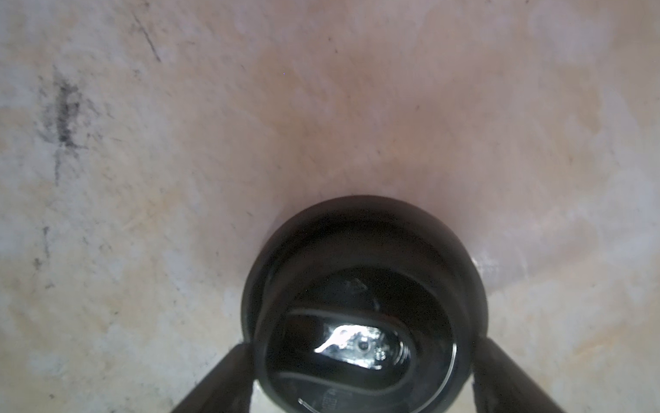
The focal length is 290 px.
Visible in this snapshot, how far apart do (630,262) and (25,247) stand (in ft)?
0.759

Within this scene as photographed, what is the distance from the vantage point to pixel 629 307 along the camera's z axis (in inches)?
4.02

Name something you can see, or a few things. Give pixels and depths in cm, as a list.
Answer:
- loose lid [365,260]: 8.6 cm
- table [167,125]: 10.6 cm

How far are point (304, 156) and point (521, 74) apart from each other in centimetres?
7.5

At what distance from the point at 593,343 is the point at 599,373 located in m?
0.014

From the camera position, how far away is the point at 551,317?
107mm

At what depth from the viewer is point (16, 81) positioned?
0.357ft

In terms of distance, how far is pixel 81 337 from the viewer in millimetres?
136

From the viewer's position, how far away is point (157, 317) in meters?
0.129

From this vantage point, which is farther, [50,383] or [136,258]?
[50,383]

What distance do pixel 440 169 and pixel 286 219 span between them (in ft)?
0.190

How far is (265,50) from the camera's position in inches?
3.76

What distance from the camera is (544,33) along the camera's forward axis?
83 millimetres

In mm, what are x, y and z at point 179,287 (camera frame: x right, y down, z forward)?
(-59, 30, 124)

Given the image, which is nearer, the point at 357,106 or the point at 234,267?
the point at 357,106

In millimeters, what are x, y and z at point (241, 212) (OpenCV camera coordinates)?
(-32, 2, 112)

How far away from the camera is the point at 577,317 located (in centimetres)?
10.6

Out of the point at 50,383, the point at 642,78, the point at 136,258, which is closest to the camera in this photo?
the point at 642,78
